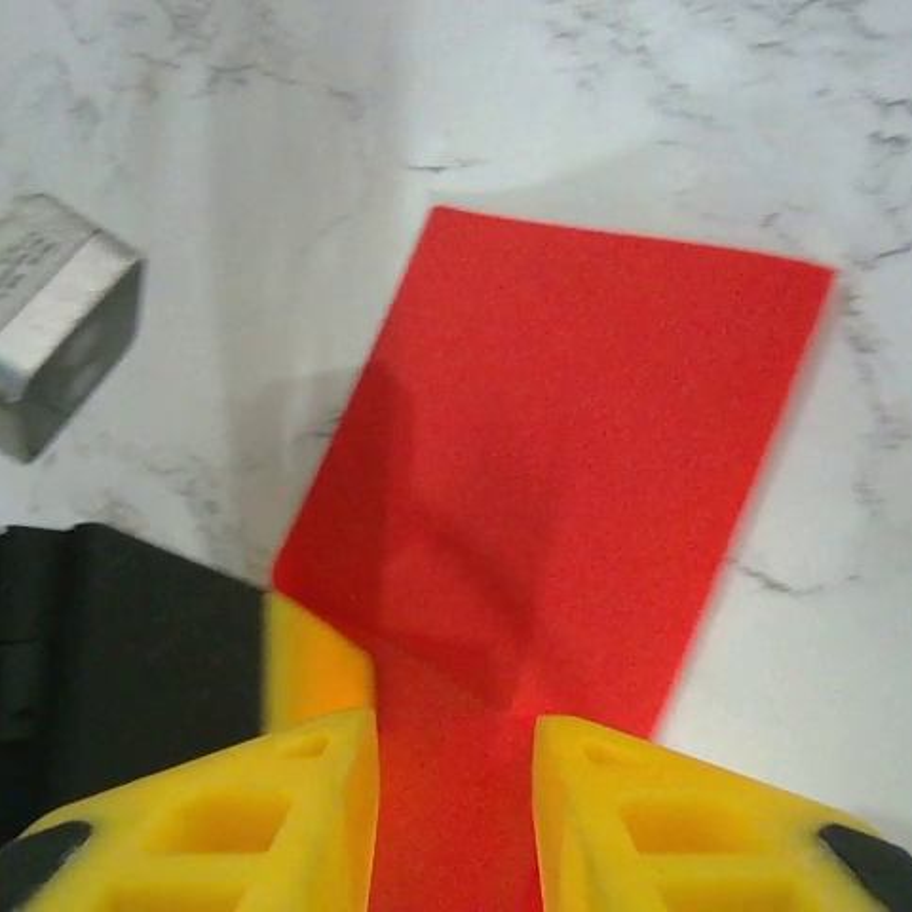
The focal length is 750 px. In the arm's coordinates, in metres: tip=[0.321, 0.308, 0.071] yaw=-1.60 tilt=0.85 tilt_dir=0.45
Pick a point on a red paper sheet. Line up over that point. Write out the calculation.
Red paper sheet: at (519, 513)
Where the gripper would land: (601, 730)
Error right in the image ≈ -0.015 m
Error up in the image ≈ 0.044 m
Image right, in the arm's axes = (cos(yaw), sin(yaw)) = (cos(-1.60), sin(-1.60)) = (-0.029, -1.000)
Image up, in the arm's axes = (-sin(yaw), cos(yaw)) = (1.000, -0.029)
Move = error right * image right + error up * image up = -0.015 * (-0.029, -1.000) + 0.044 * (1.000, -0.029) = (0.044, 0.014) m
Goal = tip + move = (0.321, 0.308) + (0.044, 0.014) = (0.365, 0.322) m
Length of the move = sqrt(0.044^2 + 0.014^2) = 0.046 m
Already lined up (within 0.02 m)? 0.046 >= 0.02, so no
